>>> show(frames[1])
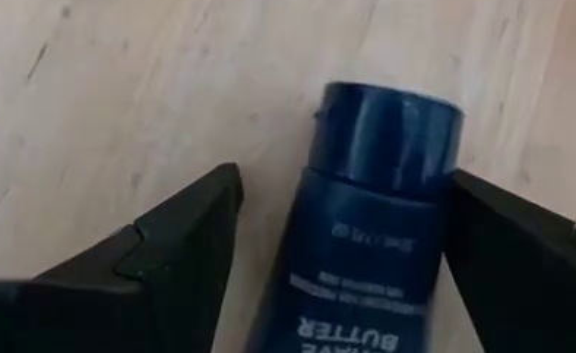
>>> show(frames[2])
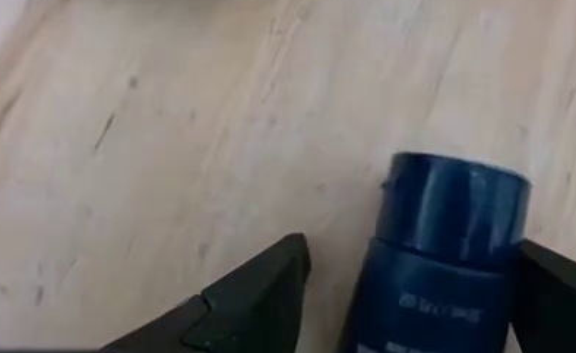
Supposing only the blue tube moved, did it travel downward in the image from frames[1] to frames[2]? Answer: yes
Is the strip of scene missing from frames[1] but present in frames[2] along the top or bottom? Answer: top
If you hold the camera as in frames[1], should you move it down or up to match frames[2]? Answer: up
